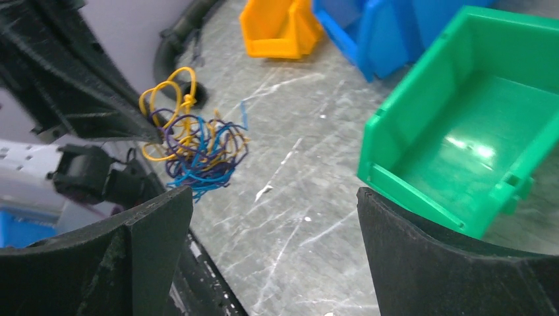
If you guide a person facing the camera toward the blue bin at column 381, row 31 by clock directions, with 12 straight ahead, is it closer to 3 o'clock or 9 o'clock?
9 o'clock.
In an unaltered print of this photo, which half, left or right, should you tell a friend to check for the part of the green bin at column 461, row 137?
Right.
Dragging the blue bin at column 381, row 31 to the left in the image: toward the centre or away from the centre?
Toward the centre.
